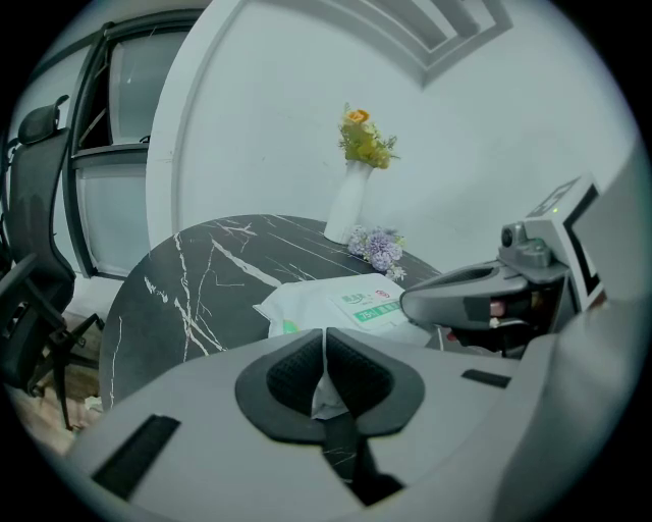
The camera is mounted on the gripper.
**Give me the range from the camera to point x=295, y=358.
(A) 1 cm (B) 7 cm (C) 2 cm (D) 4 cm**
B

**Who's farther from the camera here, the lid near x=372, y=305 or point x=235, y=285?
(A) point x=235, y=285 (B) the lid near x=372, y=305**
A

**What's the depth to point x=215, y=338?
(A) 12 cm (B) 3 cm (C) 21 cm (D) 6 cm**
A

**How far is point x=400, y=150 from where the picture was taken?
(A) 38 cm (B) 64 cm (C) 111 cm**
B

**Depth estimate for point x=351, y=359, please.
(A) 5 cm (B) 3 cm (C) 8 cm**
C

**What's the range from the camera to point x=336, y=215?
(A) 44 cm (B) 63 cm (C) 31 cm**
A

